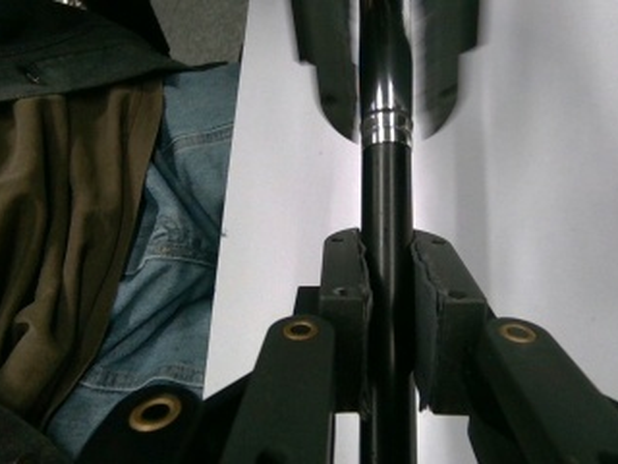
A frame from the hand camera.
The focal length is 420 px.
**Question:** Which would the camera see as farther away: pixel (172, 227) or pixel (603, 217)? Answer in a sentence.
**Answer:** Pixel (172, 227), it's more distant.

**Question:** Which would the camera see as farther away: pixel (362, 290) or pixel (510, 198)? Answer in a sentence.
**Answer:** Pixel (510, 198), it's more distant.

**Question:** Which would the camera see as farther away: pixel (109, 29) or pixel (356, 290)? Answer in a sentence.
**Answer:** Pixel (109, 29), it's more distant.

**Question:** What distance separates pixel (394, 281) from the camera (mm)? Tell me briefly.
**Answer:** Depth: 88 mm.

